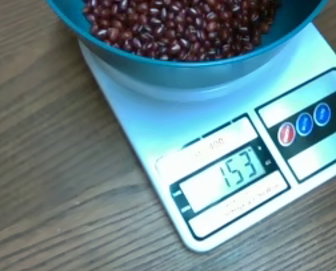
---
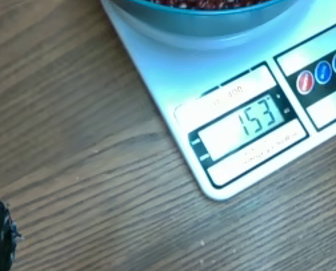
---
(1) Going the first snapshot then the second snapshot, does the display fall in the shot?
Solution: no
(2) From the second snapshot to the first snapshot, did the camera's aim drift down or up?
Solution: up
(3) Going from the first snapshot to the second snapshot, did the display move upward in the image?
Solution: yes
